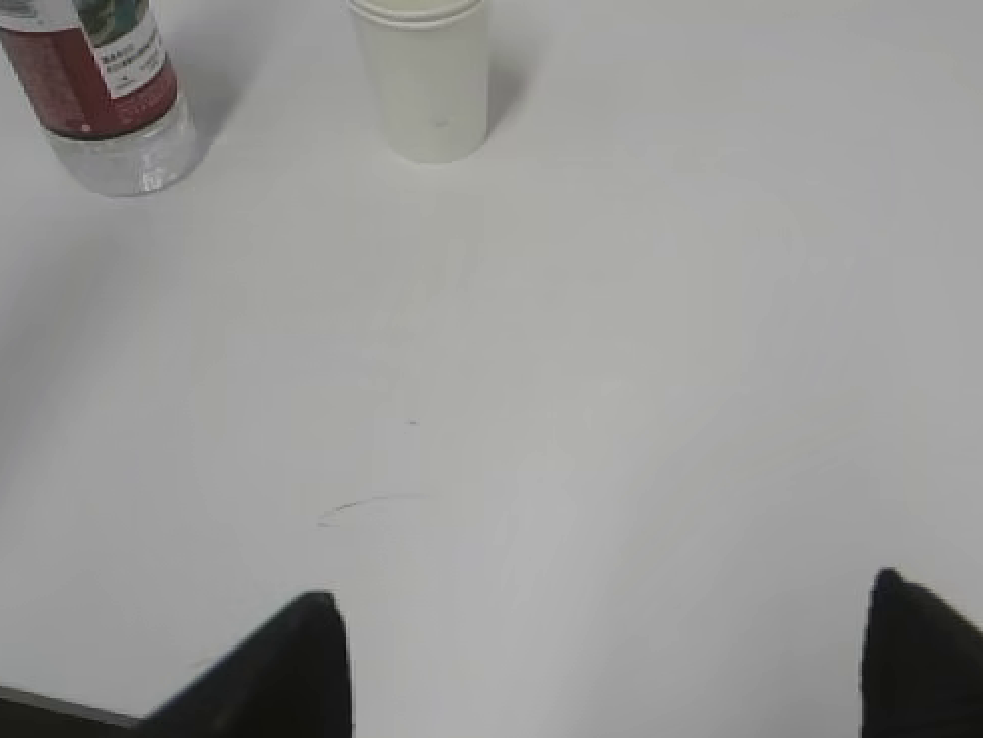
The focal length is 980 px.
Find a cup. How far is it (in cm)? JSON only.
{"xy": [429, 77], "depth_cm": 46.3}
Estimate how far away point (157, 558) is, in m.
0.372
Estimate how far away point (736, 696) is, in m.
0.351
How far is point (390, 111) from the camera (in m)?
0.489
